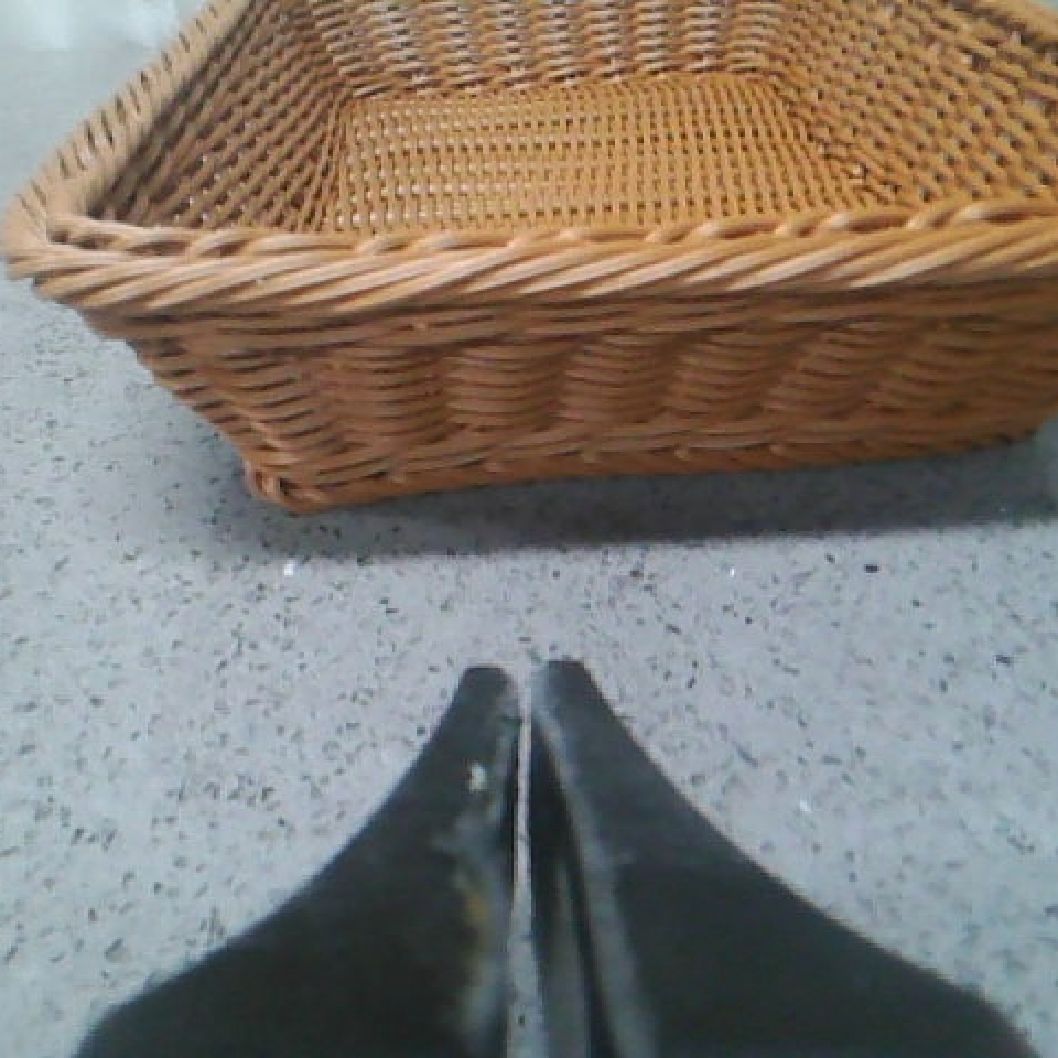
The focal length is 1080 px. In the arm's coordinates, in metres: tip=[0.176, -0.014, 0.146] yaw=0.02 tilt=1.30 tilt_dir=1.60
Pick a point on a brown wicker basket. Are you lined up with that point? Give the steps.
Brown wicker basket: at (624, 331)
Where the gripper would land if lowered vertically: (509, 1013)
Offset right in the picture ≈ 0.020 m
Offset up in the picture ≈ 0.095 m
Picture right, in the arm's axes = (cos(yaw), sin(yaw)) = (cos(0.02), sin(0.02)) = (1.000, 0.020)
Picture up, in the arm's axes = (-sin(yaw), cos(yaw)) = (-0.020, 1.000)
Move = offset right · picture right + offset up · picture up = 0.020 · (1.000, 0.020) + 0.095 · (-0.020, 1.000) = (0.018, 0.095) m
Target = tip + move = (0.176, -0.014) + (0.018, 0.095) = (0.194, 0.081) m
Length of the move = √(0.018² + 0.095²) = 0.097 m
Lined up (within 0.02 m)? 0.097 ≥ 0.02, so no
